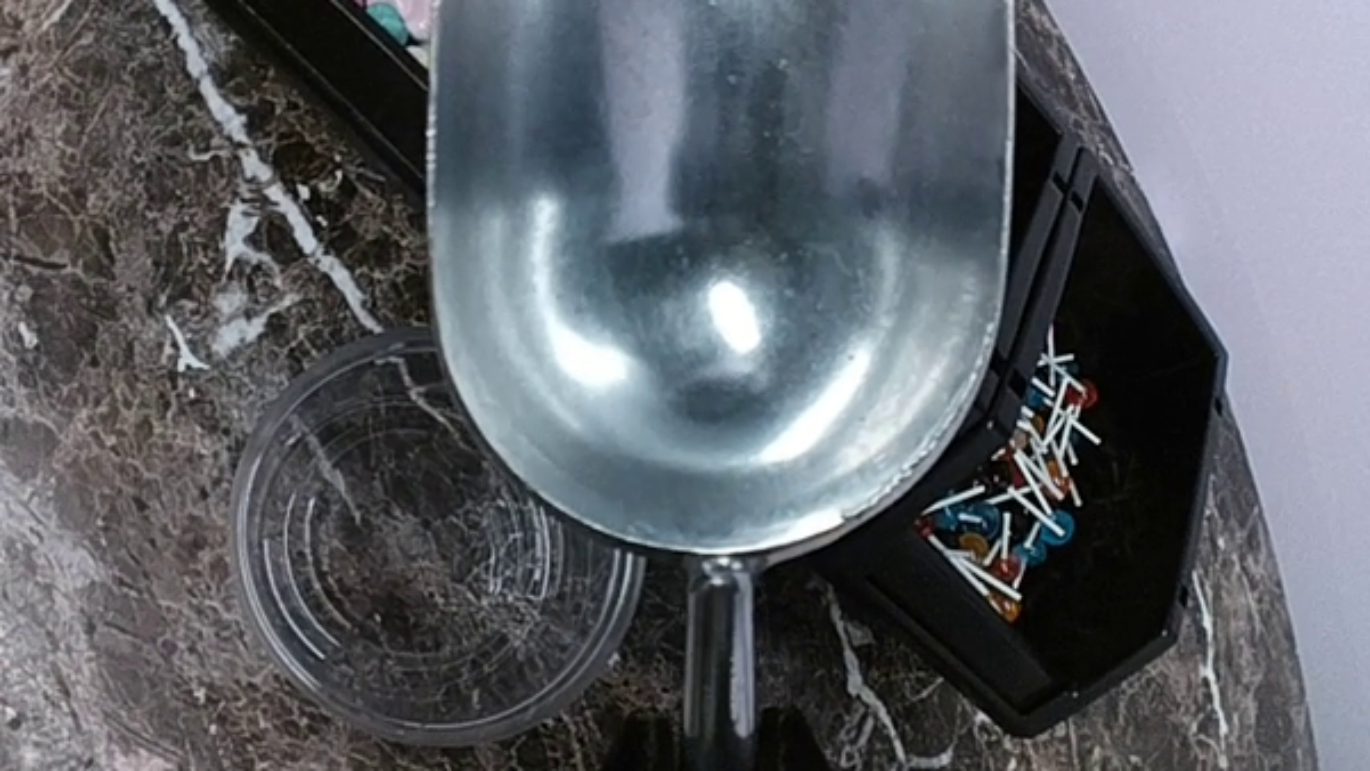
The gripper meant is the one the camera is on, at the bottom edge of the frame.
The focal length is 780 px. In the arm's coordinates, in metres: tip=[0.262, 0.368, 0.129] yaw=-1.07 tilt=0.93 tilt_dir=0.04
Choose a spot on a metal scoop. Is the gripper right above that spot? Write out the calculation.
Metal scoop: at (721, 108)
Spot straight below the gripper: (482, 676)
Gap right in the image ≈ -0.016 m (measured in the arm's xy plane; from this camera angle, the point appears right of the landing spot)
Gap up in the image ≈ 0.074 m
Image right, in the arm's axes = (cos(yaw), sin(yaw)) = (cos(-1.07), sin(-1.07)) = (0.480, -0.877)
Image up, in the arm's axes = (-sin(yaw), cos(yaw)) = (0.877, 0.480)
Move = gap right × image right + gap up × image up = -0.016 × (0.480, -0.877) + 0.074 × (0.877, 0.480) = (0.057, 0.050) m
Goal = tip + move = (0.262, 0.368) + (0.057, 0.050) = (0.319, 0.418) m
Distance to move = √(0.057² + 0.050²) = 0.076 m
Lined up (within 0.02 m)? 0.076 ≥ 0.02, so no
